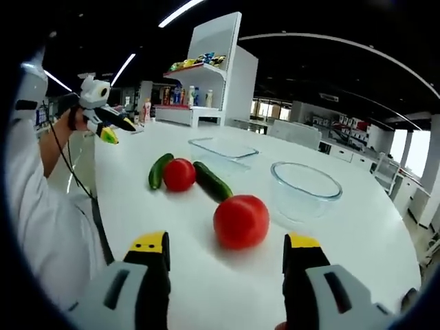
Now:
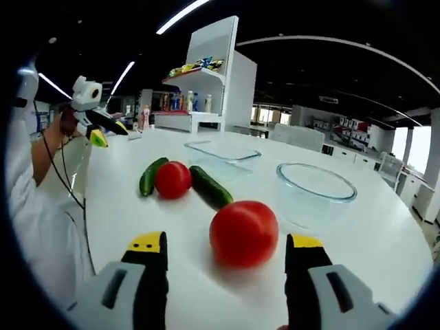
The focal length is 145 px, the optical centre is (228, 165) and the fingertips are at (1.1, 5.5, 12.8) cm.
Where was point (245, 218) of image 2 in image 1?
[244, 210]
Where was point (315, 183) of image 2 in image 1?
[306, 182]
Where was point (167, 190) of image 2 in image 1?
[174, 185]
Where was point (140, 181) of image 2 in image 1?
[149, 176]
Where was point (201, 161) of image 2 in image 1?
[204, 157]
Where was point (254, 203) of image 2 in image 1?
[251, 198]
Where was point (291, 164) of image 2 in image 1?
[285, 163]
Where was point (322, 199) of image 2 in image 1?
[311, 197]
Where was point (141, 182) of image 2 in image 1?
[150, 177]
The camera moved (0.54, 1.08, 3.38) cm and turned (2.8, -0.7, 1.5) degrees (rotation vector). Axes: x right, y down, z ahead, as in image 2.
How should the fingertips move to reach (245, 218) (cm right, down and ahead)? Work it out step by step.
Same point in image 1: (244, 210)
Lens distortion: small
Corrected for the turn = (244, 210) rotated by (-2.8, 0.7, -1.5) degrees = (247, 217)
Shift in x = 247 - 245 = 2 px, too small to triangulate
Estimated depth: about 12.1 cm
Right of the camera: about 1.6 cm
Down from the camera: about 4.7 cm
Offset = (right, down, depth) - fingertips = (1.6, 4.7, 12.1) - (1.1, 5.5, 12.8) = (0.5, -0.8, -0.7) cm
Between the fingers? yes
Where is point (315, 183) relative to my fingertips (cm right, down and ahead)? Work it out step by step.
Same point in image 1: (306, 182)
Lens distortion: too large to triangulate
Estimated depth: about 27.7 cm
Right of the camera: about 19.4 cm
Down from the camera: about 4.2 cm
Offset = (right, down, depth) - fingertips = (19.4, 4.2, 27.7) - (1.1, 5.5, 12.8) = (18.3, -1.3, 14.9) cm
Between the fingers? no
